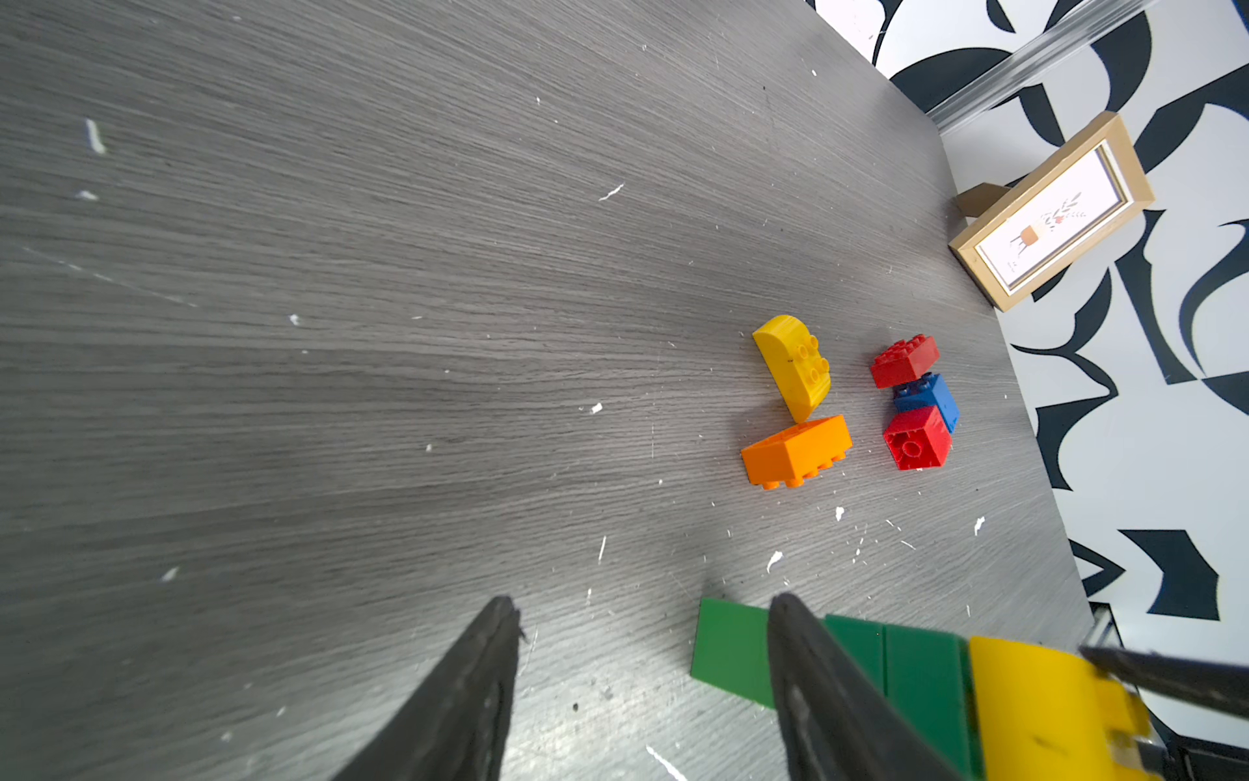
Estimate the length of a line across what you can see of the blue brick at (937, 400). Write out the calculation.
Physical size ≈ 5.2 cm
Endpoints: (900, 385), (958, 409)
Apparent size = √((958 - 900)² + (409 - 385)²) = 63 px
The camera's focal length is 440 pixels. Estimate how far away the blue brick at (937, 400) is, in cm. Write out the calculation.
Distance = focal length × physical size / apparent size = 440 × 5.2 / 63 = 36.3 cm
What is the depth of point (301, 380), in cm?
14.1
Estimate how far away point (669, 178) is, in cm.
27.6
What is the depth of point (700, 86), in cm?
32.4
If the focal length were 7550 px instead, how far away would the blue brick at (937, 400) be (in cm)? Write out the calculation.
Distance = focal length × physical size / apparent size = 7550 × 5.2 / 63 = 623.2 cm
